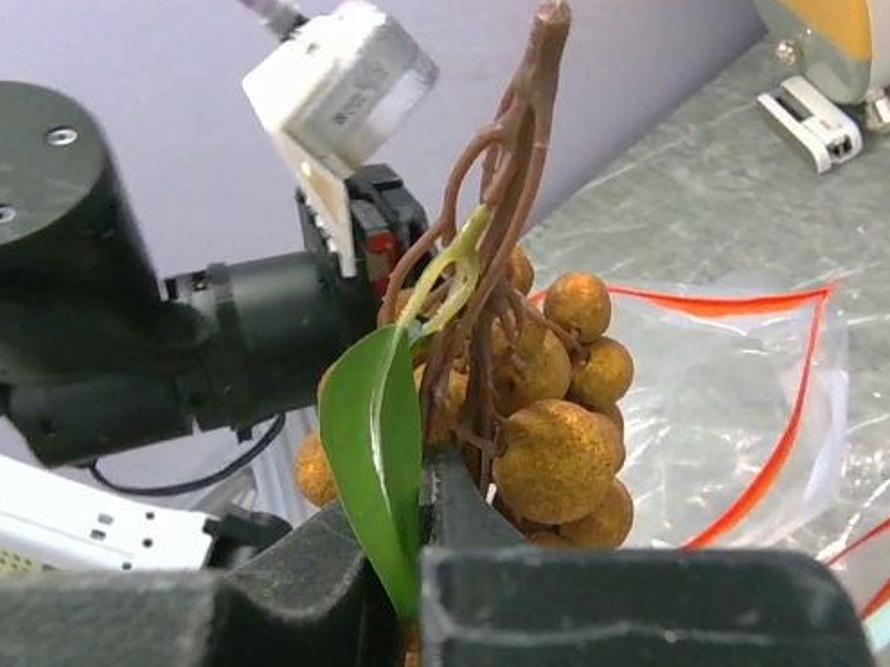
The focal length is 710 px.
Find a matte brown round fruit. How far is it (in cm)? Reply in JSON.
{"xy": [578, 304], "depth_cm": 19.5}
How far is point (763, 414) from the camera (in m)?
0.471
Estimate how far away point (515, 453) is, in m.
0.155
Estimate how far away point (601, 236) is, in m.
0.658
